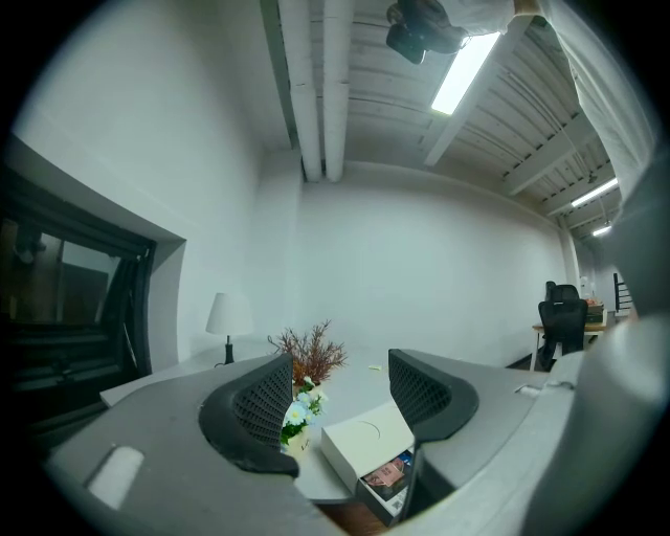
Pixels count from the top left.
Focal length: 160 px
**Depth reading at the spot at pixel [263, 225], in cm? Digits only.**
125

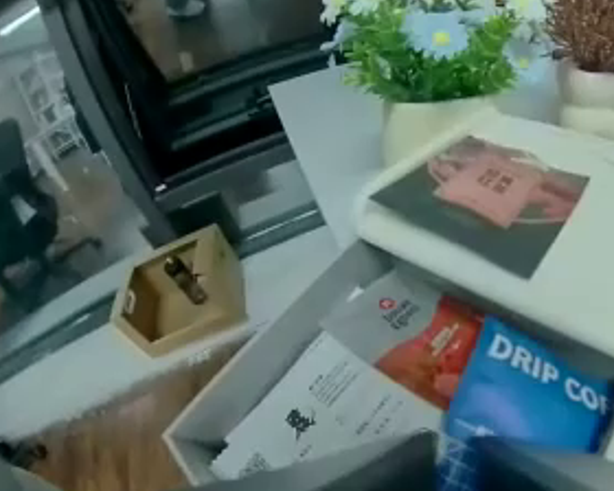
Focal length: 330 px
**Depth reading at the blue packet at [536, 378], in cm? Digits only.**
10

